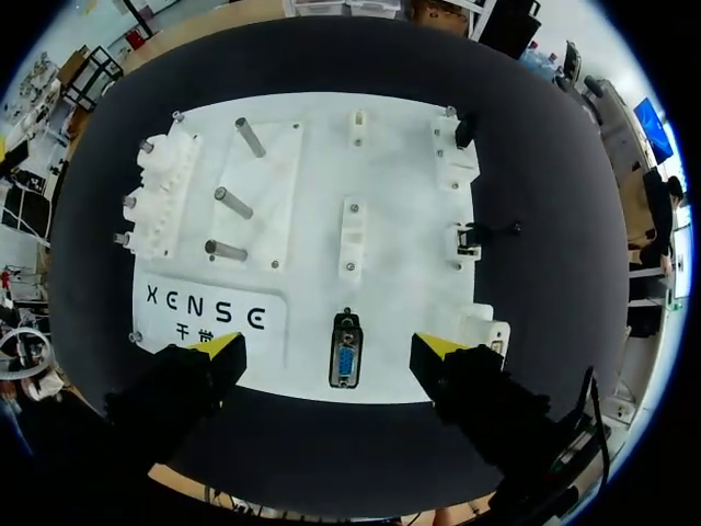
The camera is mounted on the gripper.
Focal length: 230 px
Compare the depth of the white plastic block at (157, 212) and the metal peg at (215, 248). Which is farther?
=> The white plastic block
